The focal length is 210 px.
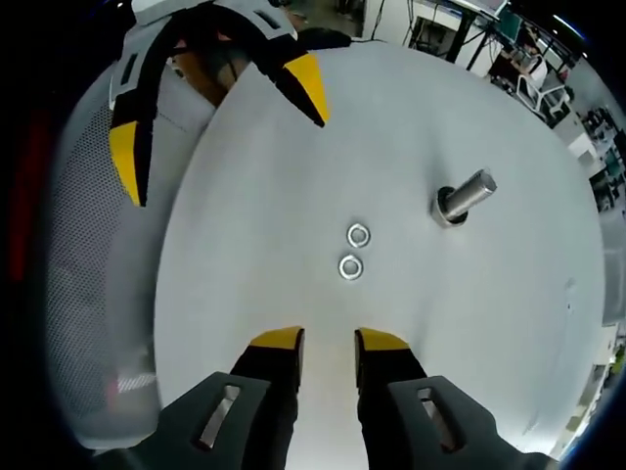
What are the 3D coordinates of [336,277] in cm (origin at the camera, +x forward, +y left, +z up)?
(15.4, -1.3, -2.9)

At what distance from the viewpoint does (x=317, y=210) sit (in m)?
0.17

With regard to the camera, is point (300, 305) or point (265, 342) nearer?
point (265, 342)

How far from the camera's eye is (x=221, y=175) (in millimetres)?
178

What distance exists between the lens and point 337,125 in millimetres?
190

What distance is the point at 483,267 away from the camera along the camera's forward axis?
15.3 cm

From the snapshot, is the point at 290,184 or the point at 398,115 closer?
the point at 290,184

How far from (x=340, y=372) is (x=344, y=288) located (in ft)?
0.22

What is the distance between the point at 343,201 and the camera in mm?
169

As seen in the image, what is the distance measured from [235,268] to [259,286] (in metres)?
0.03

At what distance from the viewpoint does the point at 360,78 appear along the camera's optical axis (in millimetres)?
214

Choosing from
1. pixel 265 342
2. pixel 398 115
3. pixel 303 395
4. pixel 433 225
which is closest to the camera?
pixel 265 342

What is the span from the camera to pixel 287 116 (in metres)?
0.20

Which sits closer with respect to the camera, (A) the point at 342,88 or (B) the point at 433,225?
(B) the point at 433,225

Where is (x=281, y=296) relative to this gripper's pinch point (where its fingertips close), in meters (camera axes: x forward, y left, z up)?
(0.025, 0.033, 0.019)

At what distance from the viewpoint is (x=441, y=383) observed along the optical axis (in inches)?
1.91

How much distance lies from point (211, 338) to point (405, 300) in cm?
16.0

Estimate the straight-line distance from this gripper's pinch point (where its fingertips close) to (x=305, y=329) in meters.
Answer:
0.02

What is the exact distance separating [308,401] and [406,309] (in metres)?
0.11

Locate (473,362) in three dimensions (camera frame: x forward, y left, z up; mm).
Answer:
(131, -147, -118)

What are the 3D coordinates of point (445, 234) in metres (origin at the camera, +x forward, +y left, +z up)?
(0.161, -0.112, 0.004)

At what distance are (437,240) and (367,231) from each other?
6.5cm

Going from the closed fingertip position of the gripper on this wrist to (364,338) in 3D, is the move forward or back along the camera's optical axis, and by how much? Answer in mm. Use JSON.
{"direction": "back", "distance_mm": 35}

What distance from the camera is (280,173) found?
0.577 feet

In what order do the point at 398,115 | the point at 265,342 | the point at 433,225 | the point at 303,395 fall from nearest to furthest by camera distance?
the point at 265,342 < the point at 303,395 < the point at 433,225 < the point at 398,115

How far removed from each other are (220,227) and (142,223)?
0.322 ft

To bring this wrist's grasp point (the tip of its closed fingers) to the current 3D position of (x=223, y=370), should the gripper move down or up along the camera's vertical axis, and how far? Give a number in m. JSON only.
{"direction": "down", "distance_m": 0.047}
